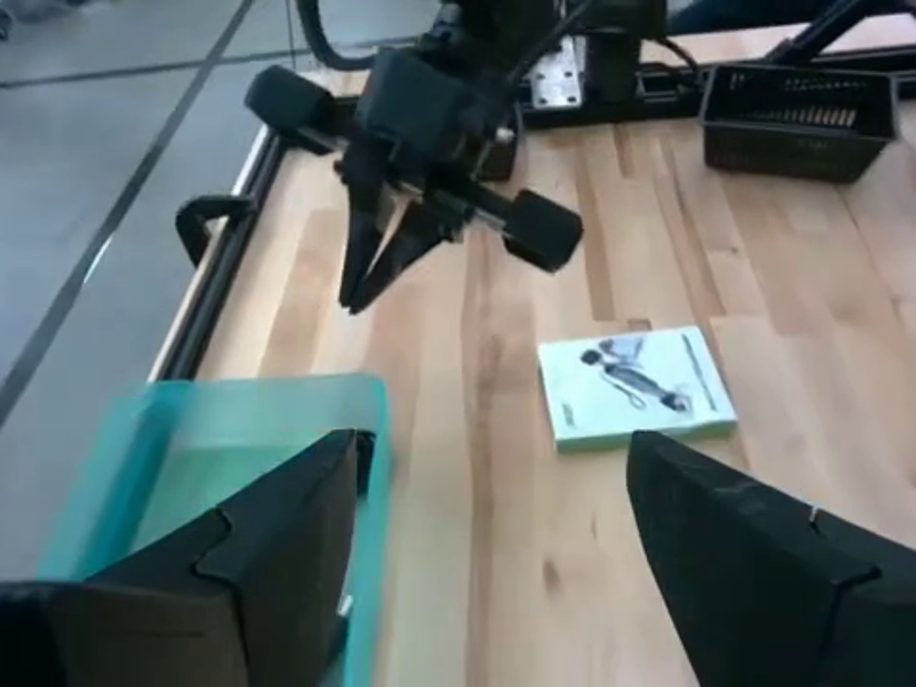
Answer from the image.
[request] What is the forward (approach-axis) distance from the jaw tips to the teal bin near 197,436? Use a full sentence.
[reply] The gripper's remaining advance to be level with the teal bin near 197,436 is 29.6 centimeters.
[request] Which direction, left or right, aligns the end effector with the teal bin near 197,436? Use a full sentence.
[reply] To grasp the teal bin near 197,436, the jaws have to slide left.
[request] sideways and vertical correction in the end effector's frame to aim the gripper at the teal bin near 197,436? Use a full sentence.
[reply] To line the gripper up with the teal bin near 197,436 in its own frame, it should move 18.4 centimeters to the left and 15.3 centimeters down.
